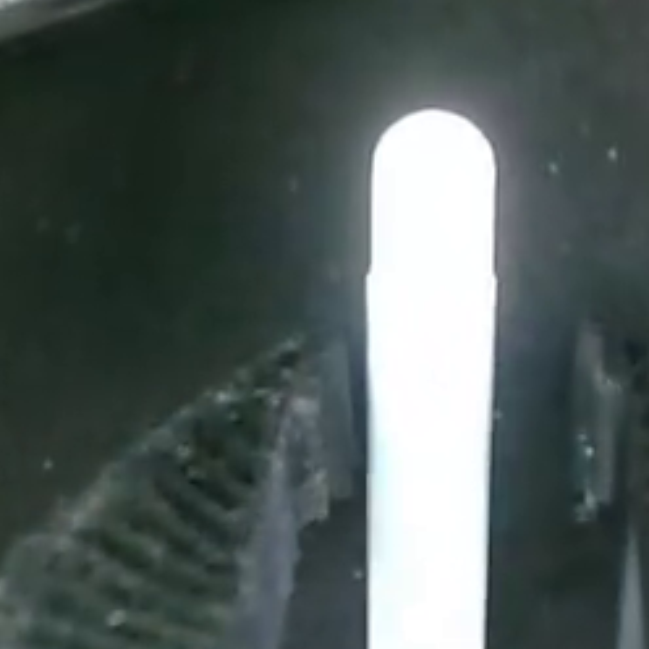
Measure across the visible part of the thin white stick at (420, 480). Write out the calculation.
True size ≈ 1.2 cm
Edge pixels: (368, 480), (488, 480)
Apparent size = 488 - 368 = 120 px
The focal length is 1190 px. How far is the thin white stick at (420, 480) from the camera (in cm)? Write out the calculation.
Distance from the camera = focal length × true size / apparent size = 1190 × 1.2 / 120 = 11.9 cm
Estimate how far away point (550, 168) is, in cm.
11.7
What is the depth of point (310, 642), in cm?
13.1
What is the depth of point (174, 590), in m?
0.092
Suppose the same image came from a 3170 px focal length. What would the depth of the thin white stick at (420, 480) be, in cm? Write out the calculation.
Distance from the camera = focal length × true size / apparent size = 3170 × 1.2 / 120 = 31.7 cm
